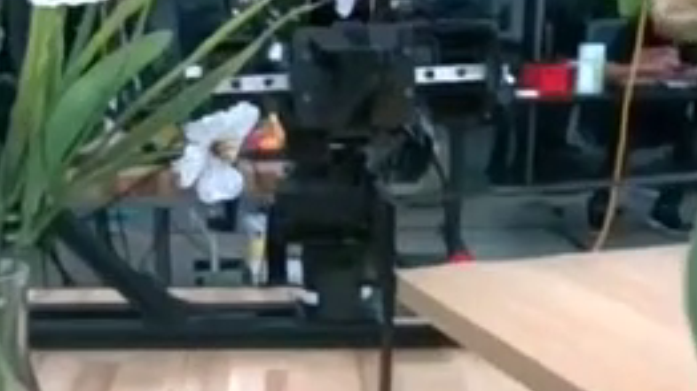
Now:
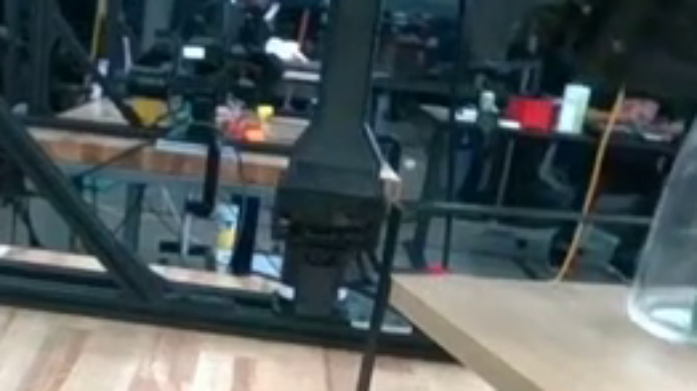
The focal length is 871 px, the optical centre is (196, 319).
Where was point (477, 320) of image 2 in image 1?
[485, 306]
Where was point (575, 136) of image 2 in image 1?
[597, 96]
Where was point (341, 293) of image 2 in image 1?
[365, 292]
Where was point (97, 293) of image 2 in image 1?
[122, 325]
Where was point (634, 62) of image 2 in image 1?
moved
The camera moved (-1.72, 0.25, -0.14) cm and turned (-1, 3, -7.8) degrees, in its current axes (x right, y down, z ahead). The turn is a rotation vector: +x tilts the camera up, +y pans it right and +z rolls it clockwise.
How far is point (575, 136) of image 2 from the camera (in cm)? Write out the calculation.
In image 1: (597, 96)
Lens distortion: small
With the camera's turn undone = (597, 96) rotated by (1, -3, 7.8) degrees = (571, 138)
Parallax in x = 571 - 575 = -4 px, too small to triangulate
Depth by eye ≈ 375.0 cm
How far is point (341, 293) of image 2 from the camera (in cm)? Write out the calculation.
In image 1: (365, 292)
Lens distortion: small
With the camera's turn undone = (365, 292) rotated by (1, -3, 7.8) degrees = (321, 297)
Parallax in x = 321 - 341 = -20 px
Pixels from centre = 321 - 196 = 125 px
Depth = (focal length · move right - pixels from centre · move ahead) / parallax = (871 · (-1.72) - 125 · (-0.14)) / (-20) = (-1498.12 - (-17.5)) / (-20) = -1480.62 / (-20) = 74.0 cm
